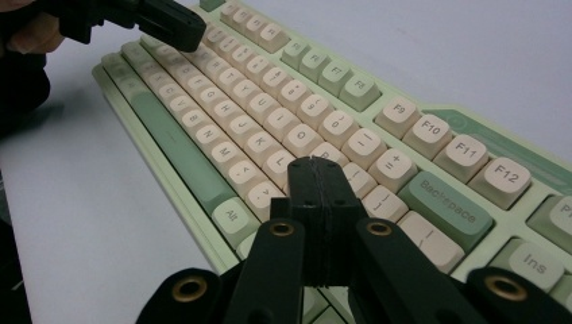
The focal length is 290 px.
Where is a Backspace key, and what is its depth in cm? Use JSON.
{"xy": [447, 199], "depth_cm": 12.6}
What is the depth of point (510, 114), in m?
0.187
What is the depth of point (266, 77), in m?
0.191
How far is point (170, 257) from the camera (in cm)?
16.6
